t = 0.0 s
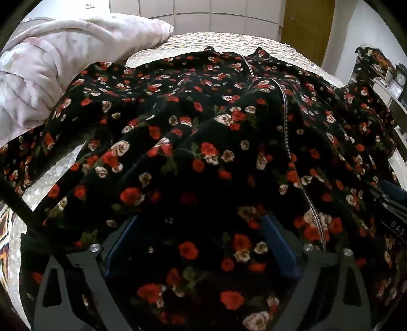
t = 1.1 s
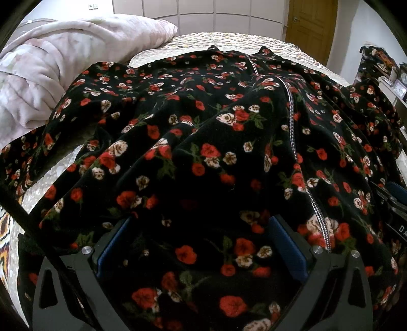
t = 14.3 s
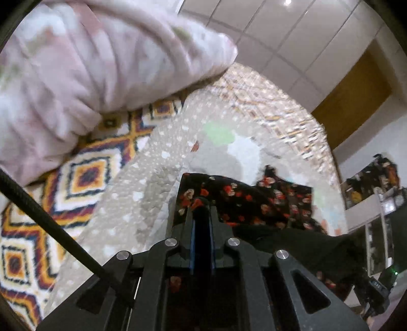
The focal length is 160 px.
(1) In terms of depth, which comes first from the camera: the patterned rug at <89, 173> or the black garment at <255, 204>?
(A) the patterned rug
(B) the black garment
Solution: A
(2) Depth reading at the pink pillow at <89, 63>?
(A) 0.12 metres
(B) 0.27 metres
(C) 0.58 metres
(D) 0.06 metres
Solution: A
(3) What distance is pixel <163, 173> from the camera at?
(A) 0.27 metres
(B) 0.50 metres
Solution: A
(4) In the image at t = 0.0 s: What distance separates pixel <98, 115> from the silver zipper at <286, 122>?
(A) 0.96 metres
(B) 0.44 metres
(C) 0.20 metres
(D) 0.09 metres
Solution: C
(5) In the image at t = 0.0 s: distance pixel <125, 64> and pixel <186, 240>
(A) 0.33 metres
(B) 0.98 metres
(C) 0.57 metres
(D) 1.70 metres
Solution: C
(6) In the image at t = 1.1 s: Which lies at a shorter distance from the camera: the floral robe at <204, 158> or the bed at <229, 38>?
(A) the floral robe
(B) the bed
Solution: A
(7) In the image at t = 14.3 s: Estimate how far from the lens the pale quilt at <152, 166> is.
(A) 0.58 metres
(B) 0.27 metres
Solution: B
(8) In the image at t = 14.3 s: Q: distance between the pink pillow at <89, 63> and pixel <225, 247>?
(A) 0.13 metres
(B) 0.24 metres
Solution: B
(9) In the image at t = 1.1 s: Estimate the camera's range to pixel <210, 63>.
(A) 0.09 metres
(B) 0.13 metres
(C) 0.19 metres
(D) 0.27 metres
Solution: D
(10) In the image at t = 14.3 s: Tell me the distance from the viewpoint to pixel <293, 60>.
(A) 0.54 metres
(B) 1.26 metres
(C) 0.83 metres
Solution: B
